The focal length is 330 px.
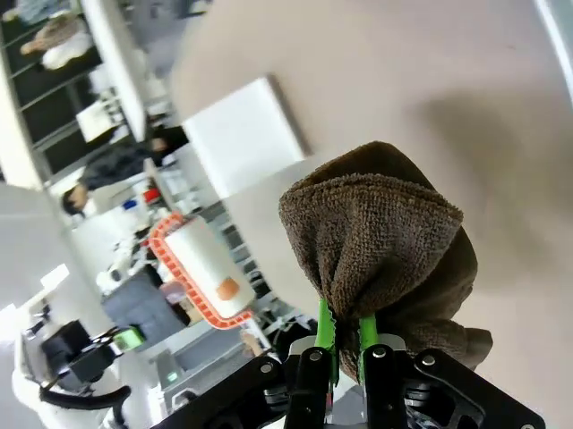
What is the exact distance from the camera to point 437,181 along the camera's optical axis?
22.9cm

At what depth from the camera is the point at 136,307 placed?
31.7 cm

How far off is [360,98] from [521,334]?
0.25 metres

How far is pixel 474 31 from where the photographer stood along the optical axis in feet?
0.46

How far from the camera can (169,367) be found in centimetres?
547.8

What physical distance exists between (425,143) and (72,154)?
582.2cm

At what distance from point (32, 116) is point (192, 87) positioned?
5.46 meters

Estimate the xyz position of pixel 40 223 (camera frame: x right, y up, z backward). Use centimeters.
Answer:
(-346.5, 0.9, -381.1)

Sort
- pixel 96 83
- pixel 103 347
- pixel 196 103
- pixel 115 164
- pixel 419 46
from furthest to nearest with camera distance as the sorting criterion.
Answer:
1. pixel 96 83
2. pixel 115 164
3. pixel 196 103
4. pixel 103 347
5. pixel 419 46

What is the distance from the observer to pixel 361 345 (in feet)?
0.36

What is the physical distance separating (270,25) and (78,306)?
14.616ft

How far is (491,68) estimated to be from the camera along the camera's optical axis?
145mm

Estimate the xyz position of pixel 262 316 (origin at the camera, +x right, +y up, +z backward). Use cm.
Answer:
(-14.2, -69.3, -238.1)

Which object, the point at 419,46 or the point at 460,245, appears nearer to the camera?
the point at 460,245

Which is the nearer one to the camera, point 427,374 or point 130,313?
point 427,374

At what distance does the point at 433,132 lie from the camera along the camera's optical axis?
20.8cm

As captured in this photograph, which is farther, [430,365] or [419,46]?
[419,46]

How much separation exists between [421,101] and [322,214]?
0.14 meters

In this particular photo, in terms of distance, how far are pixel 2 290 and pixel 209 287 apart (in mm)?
2929

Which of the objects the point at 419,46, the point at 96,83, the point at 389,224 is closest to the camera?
the point at 389,224

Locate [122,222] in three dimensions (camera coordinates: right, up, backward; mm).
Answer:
(-2837, 43, -5351)

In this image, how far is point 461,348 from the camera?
0.13 m

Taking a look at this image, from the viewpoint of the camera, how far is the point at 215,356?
542.4 centimetres
